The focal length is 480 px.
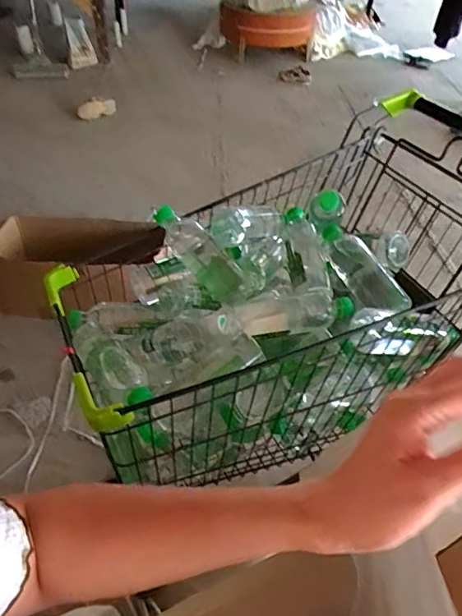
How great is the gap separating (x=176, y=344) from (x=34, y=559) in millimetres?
434

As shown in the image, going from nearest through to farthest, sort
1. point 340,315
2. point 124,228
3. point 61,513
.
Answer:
point 61,513 → point 340,315 → point 124,228

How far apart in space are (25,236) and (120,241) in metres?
0.34

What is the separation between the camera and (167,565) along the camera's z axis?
32.7cm

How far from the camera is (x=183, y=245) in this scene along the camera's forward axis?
0.83 meters

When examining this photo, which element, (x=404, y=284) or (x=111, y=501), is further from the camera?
(x=404, y=284)

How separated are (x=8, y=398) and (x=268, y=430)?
43.45 inches

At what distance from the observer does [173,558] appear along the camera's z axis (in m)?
0.33

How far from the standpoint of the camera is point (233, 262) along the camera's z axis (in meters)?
0.83

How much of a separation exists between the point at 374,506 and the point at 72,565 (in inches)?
8.36

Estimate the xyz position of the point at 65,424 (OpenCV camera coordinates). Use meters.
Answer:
(-0.500, 0.351, 1.440)

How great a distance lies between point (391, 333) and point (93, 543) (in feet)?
1.55

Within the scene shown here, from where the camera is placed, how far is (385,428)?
27.0 centimetres

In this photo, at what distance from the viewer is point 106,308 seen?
0.82 m

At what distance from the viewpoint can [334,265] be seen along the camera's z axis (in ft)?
2.72

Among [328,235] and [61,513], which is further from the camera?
[328,235]

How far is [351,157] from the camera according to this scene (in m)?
0.93

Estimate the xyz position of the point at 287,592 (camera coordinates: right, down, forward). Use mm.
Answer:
(67, 338, 567)

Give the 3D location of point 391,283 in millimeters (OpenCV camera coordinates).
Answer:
(273, -41, 809)

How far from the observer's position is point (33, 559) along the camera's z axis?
326mm

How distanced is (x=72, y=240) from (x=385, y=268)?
1.26 meters

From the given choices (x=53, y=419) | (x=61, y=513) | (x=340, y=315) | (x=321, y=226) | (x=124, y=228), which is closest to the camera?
(x=61, y=513)
